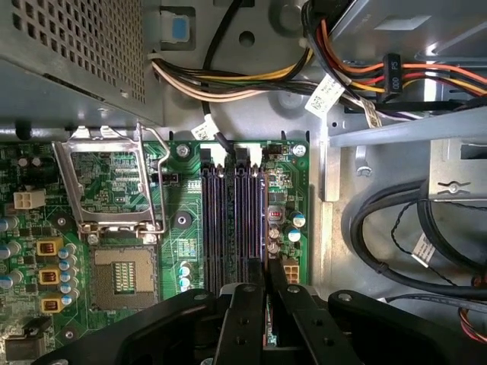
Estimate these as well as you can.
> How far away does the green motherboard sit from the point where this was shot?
roughly 7.5 inches
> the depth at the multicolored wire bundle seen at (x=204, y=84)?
roughly 7.0 inches
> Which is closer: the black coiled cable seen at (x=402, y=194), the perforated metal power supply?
the perforated metal power supply
